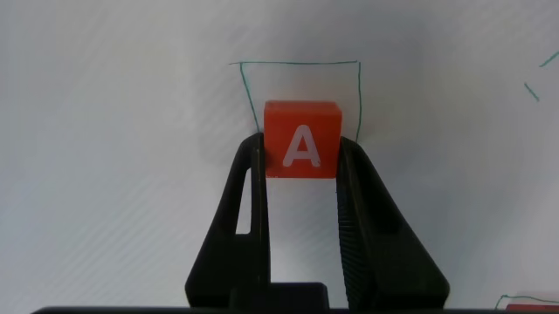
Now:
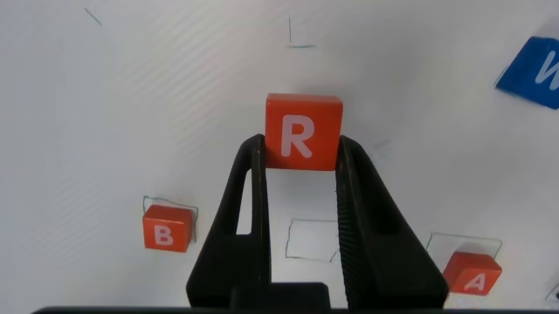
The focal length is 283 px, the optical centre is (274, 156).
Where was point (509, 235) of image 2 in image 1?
out of view
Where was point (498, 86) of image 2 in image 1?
out of view
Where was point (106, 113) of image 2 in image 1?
[499, 208]
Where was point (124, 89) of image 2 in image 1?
[539, 177]
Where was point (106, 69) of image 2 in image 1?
[526, 155]
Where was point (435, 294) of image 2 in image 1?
on the gripper
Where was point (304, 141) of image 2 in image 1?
moved
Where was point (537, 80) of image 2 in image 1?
out of view
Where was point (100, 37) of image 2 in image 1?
[537, 117]
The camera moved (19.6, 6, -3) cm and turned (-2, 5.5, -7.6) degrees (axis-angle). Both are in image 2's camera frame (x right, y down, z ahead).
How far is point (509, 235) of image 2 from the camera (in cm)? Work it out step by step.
In image 1: out of view, so can't triangulate
Estimated depth ~ 21.1 cm
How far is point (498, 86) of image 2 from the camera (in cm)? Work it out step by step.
In image 1: out of view, so can't triangulate
Estimated depth ~ 16.0 cm
